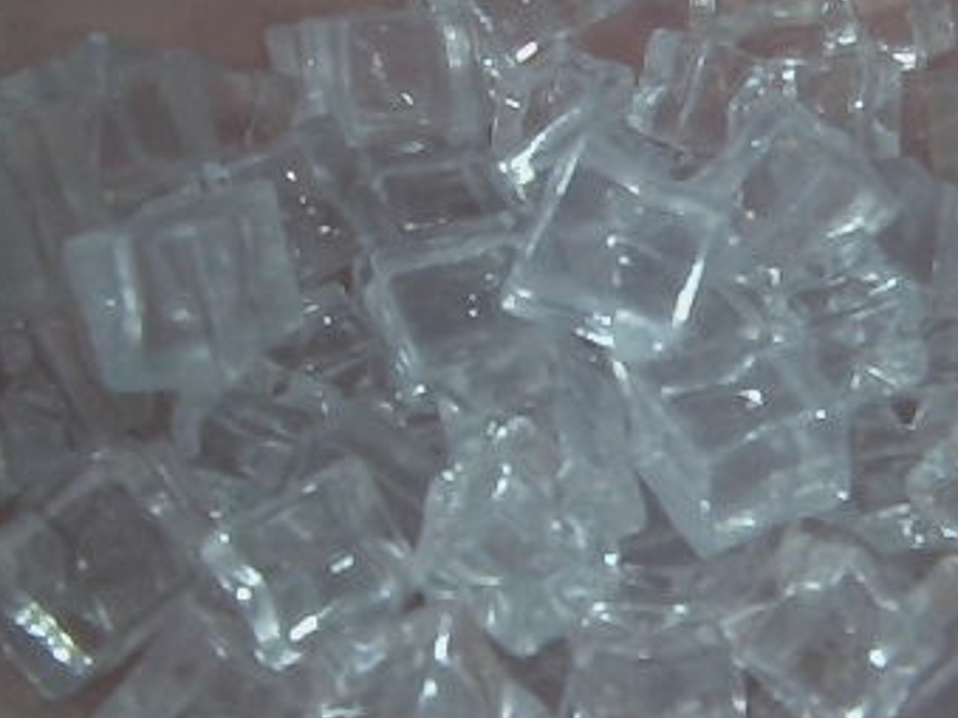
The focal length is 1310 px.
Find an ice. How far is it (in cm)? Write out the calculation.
Location: (185, 286)
Endpoints: (87, 329), (293, 260)
Size in pixels = √((293 - 87)² + (329 - 260)²) = 217 px
Real size ≈ 3.1 cm
Distance = focal length × real size / size in pixels = 1310 × 3.1 / 217 = 18.7 cm
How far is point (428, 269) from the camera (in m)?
0.20
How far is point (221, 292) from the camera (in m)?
0.19
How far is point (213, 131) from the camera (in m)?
0.20
